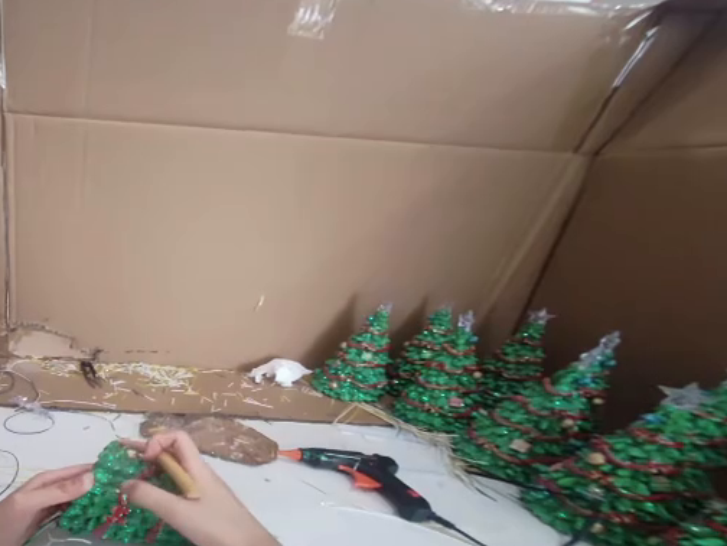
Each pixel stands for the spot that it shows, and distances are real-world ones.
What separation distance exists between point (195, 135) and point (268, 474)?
1.781 feet

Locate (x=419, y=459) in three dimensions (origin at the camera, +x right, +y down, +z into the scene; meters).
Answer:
(0.074, 0.286, 0.590)

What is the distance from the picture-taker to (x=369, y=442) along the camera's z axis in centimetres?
59.5

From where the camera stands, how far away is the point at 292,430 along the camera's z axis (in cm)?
57.5

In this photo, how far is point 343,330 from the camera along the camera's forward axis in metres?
0.804

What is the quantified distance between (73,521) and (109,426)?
230mm

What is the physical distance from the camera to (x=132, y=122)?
0.564 m

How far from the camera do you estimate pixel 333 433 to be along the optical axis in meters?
0.596

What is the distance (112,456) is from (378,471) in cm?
30.7

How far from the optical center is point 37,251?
545 mm

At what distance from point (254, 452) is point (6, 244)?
48.7cm

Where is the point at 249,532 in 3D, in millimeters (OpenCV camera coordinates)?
(-51, 210, 258)

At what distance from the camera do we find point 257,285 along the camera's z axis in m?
0.713

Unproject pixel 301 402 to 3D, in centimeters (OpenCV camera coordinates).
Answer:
(-6.3, 23.7, 66.8)

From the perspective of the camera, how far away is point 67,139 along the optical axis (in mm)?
530

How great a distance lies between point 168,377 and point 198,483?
1.314ft

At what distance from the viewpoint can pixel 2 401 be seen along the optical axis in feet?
1.379
